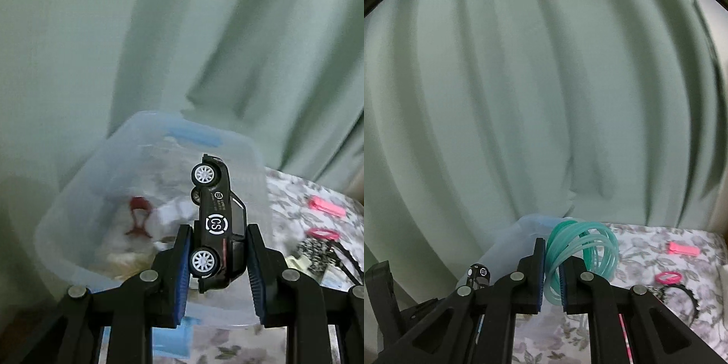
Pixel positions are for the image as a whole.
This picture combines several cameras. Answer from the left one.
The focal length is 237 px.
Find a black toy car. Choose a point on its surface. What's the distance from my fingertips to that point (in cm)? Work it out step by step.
Where the fingertips would meet: at (215, 232), depth ≈ 13.1 cm
Black toy car: at (215, 237), depth ≈ 10.5 cm
Forward = object depth − fingertip depth = 10.5 − 13.1 = -2.6 cm
Right of the fingertips ≈ 0.0 cm
Down from the fingertips ≈ -0.4 cm
Total distance = √(forward² + right² + down²) = √((-2.6)² + 0.0² + (-0.4)²) = 2.6 cm
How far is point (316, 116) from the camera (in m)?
0.515
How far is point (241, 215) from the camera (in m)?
0.117
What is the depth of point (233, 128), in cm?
57.2
